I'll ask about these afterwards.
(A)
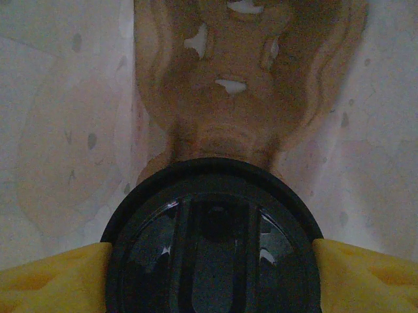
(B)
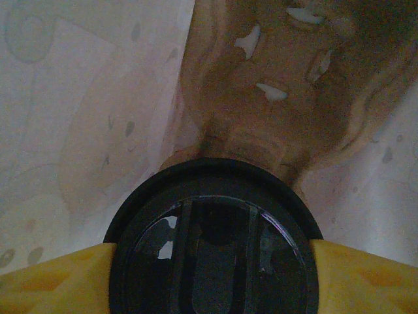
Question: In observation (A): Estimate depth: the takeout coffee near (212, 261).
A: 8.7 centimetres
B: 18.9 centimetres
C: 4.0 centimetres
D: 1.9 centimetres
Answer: A: 8.7 centimetres

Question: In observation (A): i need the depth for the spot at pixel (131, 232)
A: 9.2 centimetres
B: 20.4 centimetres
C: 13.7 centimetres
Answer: A: 9.2 centimetres

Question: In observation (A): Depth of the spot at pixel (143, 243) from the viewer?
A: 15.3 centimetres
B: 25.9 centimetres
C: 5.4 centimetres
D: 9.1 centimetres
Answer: D: 9.1 centimetres

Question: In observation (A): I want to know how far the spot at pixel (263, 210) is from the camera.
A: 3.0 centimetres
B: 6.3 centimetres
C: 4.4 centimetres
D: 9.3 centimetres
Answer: D: 9.3 centimetres

